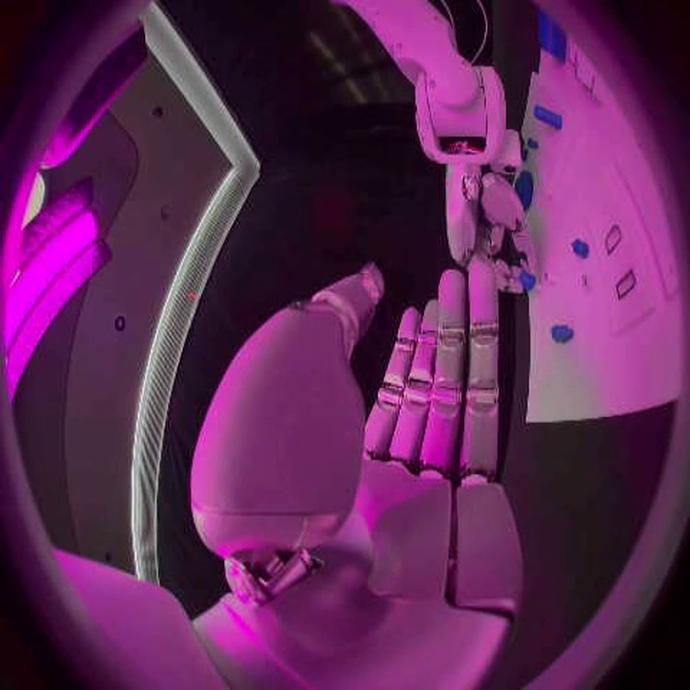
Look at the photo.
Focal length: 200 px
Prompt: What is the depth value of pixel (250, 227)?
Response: About 117.6 cm

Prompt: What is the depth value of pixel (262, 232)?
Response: About 110.8 cm

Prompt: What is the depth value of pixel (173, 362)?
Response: About 91.5 cm

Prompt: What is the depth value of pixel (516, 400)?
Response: About 26.1 cm

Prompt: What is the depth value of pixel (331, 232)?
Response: About 91.6 cm

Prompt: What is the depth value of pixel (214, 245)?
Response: About 118.0 cm

